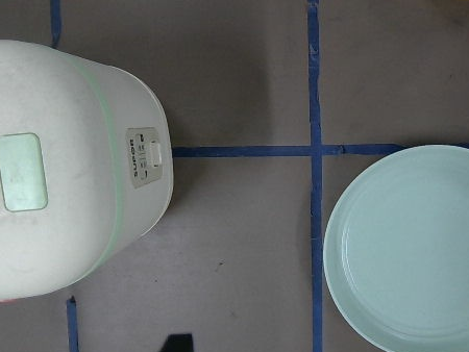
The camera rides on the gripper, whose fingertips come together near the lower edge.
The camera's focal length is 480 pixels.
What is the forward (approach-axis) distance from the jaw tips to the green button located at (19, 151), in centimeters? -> 12.7 cm.
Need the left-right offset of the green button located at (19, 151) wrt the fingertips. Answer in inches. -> 7.0 in to the left.
